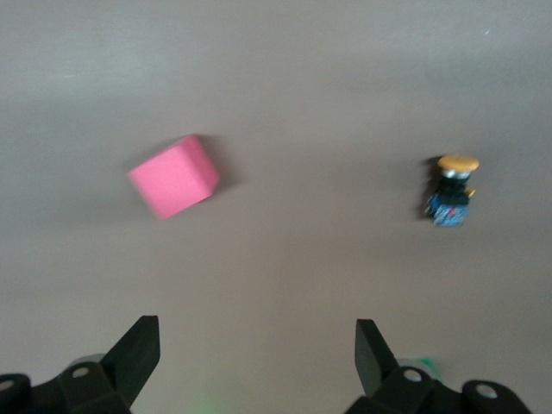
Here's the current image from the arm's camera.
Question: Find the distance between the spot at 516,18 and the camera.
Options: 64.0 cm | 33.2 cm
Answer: 33.2 cm

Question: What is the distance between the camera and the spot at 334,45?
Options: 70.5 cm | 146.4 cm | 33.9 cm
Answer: 33.9 cm

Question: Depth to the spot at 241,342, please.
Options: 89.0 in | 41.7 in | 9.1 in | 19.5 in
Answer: 19.5 in

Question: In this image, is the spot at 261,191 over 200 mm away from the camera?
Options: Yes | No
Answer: Yes

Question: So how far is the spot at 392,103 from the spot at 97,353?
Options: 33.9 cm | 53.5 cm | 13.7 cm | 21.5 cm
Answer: 53.5 cm

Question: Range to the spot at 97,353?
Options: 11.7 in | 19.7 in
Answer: 19.7 in

